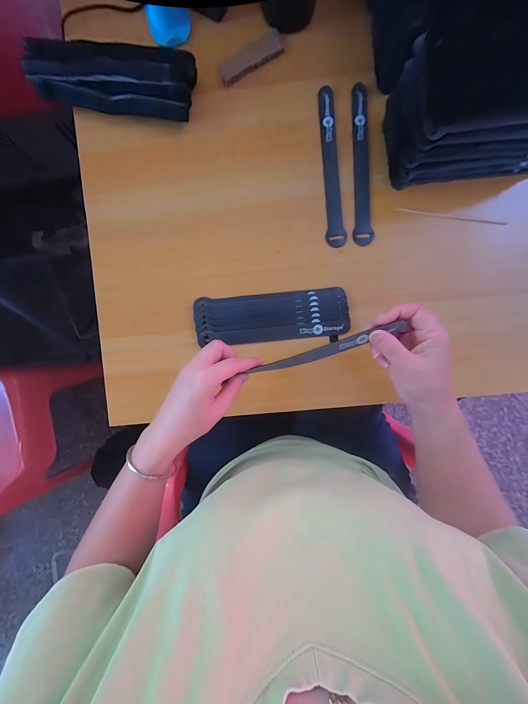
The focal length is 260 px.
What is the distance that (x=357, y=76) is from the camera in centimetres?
37.5

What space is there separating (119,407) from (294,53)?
0.547m

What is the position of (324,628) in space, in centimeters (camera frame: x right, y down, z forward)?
(3.7, 17.4, 15.5)

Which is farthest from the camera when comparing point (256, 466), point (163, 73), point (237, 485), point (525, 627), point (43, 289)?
point (43, 289)

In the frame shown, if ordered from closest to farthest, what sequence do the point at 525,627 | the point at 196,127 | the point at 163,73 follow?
the point at 525,627, the point at 163,73, the point at 196,127

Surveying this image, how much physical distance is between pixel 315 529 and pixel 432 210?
62.3cm

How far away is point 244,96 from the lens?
1.201ft

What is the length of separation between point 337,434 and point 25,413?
0.655m

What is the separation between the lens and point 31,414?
54.2 cm

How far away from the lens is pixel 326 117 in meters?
0.365

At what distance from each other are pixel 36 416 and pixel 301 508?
0.652 metres

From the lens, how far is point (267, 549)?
180mm

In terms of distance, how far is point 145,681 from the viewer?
0.436ft

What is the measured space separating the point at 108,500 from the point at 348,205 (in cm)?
46.3

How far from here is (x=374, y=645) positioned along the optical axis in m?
0.147

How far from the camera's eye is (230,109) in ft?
1.203

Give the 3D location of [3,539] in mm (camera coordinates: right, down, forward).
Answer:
(-975, 703, 874)

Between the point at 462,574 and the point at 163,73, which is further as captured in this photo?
the point at 163,73

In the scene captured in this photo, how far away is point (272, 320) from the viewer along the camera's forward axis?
1.129 ft

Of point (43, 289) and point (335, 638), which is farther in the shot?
point (43, 289)

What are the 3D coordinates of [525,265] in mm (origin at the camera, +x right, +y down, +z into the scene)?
(365, -119, 386)

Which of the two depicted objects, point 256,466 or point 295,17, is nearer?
point 256,466

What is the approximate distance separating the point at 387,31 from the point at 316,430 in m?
0.530
